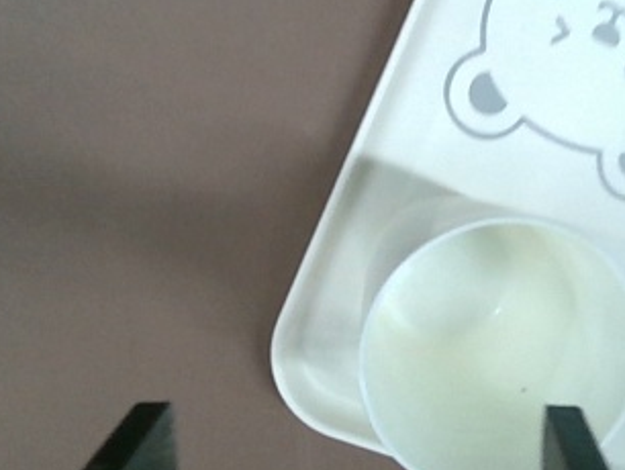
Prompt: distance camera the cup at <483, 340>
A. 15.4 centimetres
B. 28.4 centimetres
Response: B

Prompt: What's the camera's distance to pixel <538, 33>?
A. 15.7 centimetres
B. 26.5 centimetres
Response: B

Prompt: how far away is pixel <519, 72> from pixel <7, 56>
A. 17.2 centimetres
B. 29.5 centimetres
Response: A

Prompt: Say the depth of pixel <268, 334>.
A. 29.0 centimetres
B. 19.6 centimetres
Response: A

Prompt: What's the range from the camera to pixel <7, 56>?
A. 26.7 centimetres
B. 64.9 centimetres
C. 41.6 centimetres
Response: A

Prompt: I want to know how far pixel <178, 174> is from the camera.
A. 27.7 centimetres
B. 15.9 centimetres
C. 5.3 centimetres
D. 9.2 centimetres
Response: A

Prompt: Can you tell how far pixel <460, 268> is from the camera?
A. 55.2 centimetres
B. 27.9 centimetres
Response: B

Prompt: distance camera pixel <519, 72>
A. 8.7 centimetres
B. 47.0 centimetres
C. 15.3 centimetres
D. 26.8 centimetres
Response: D

